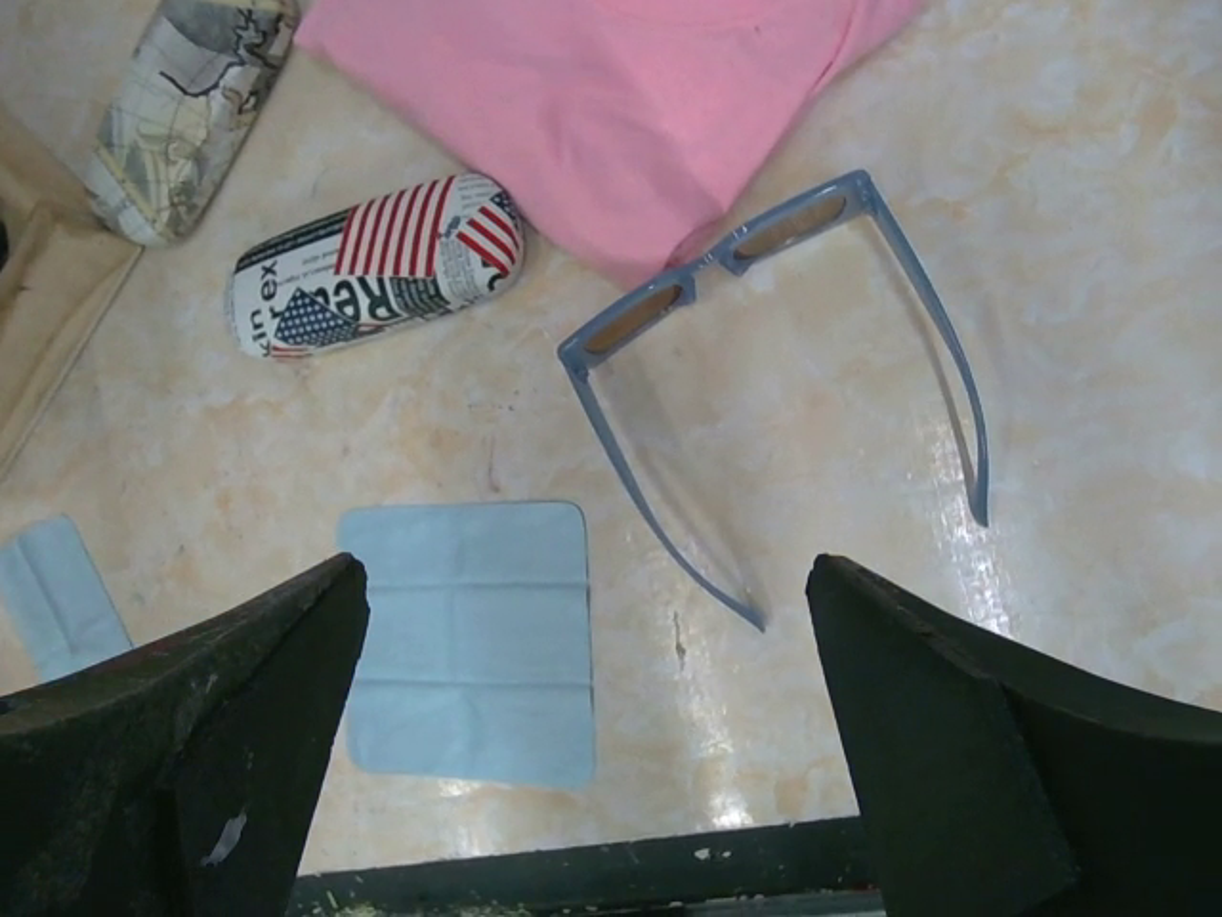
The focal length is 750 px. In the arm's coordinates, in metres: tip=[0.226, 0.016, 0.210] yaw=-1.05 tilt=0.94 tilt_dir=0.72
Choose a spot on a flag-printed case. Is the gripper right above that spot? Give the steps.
Flag-printed case: pixel (426, 249)
Spot straight below the gripper: (715, 528)
Gap right in the picture ≈ -0.125 m
Gap up in the picture ≈ 0.126 m
Picture right, in the arm's axes = (cos(yaw), sin(yaw)) = (cos(-1.05), sin(-1.05)) = (0.498, -0.867)
Picture up, in the arm's axes = (-sin(yaw), cos(yaw)) = (0.867, 0.498)
Move = gap right × picture right + gap up × picture up = -0.125 × (0.498, -0.867) + 0.126 × (0.867, 0.498) = (0.047, 0.171) m
Target = tip + move = (0.226, 0.016) + (0.047, 0.171) = (0.273, 0.187) m
Distance to move = √(0.047² + 0.171²) = 0.177 m
Lined up (within 0.02 m)? 0.177 ≥ 0.02, so no
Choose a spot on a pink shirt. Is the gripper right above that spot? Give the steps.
Pink shirt: pixel (625, 115)
Spot straight below the gripper: (715, 528)
Gap right in the picture ≈ -0.036 m
Gap up in the picture ≈ 0.184 m
Picture right, in the arm's axes = (cos(yaw), sin(yaw)) = (cos(-1.05), sin(-1.05)) = (0.498, -0.867)
Picture up, in the arm's axes = (-sin(yaw), cos(yaw)) = (0.867, 0.498)
Move = gap right × picture right + gap up × picture up = -0.036 × (0.498, -0.867) + 0.184 × (0.867, 0.498) = (0.142, 0.123) m
Target = tip + move = (0.226, 0.016) + (0.142, 0.123) = (0.368, 0.139) m
Distance to move = √(0.142² + 0.123²) = 0.188 m
Lined up (within 0.02 m)? 0.188 ≥ 0.02, so no
